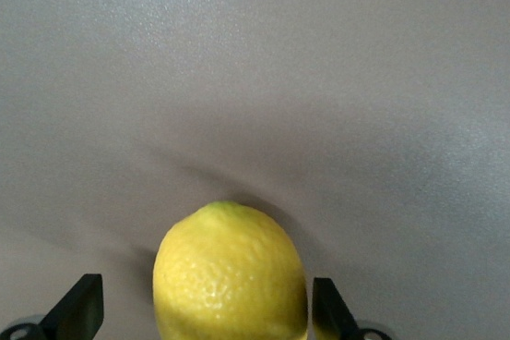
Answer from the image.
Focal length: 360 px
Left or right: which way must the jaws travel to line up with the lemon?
For the lemon, it's right.
